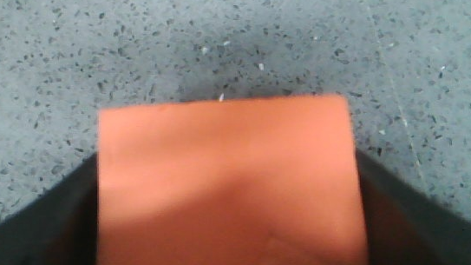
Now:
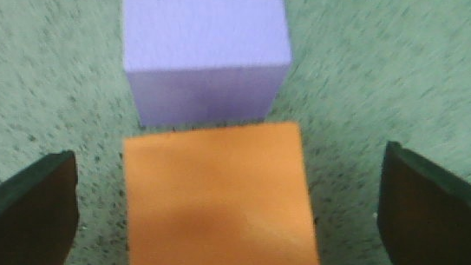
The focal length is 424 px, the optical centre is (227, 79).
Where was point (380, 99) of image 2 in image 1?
out of view
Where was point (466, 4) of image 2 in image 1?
out of view
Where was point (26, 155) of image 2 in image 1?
out of view
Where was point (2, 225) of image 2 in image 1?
on the gripper
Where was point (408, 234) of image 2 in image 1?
on the gripper
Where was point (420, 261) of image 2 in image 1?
on the gripper
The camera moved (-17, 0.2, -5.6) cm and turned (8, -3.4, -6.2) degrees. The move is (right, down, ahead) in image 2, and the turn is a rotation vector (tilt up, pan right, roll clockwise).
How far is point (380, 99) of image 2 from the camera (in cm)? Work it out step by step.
In image 1: out of view, so can't triangulate
Depth by eye ≈ 21.8 cm
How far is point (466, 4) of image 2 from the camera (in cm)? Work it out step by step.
In image 1: out of view, so can't triangulate
Depth by eye ≈ 24.6 cm
